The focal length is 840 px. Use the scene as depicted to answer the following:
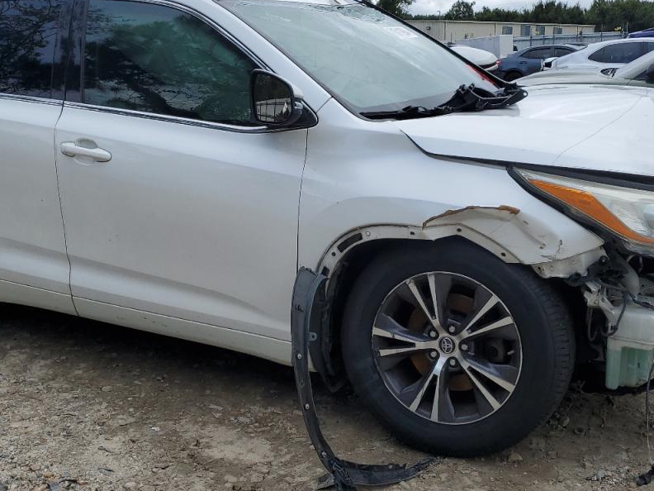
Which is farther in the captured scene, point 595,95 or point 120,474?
point 595,95

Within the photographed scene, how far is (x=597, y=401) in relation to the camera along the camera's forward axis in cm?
375

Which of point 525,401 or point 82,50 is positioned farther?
point 82,50

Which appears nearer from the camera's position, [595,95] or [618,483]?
[618,483]

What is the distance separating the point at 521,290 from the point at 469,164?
475 mm

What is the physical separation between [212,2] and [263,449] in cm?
186

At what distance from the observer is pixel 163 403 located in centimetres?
378

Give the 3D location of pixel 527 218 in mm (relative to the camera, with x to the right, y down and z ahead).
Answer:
(667, -90, 2841)

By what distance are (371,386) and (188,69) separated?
153cm

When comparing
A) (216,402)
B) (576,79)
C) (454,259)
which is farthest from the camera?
(576,79)

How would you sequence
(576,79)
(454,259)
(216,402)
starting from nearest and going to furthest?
1. (454,259)
2. (216,402)
3. (576,79)

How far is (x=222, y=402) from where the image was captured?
3799 mm

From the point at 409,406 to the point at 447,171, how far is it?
0.90 m

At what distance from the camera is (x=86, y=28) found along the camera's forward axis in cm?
380

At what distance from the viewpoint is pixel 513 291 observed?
9.56ft

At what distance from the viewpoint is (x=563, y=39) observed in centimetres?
4137

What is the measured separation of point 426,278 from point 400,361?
37 centimetres

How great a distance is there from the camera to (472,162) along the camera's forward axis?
9.82 ft

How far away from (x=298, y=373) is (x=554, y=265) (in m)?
0.96

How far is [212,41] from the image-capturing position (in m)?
3.48

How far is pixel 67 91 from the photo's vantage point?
12.5 feet

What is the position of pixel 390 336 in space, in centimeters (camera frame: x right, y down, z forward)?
(23, 34, 316)

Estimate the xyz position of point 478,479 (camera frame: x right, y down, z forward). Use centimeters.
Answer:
(55, 85, 312)
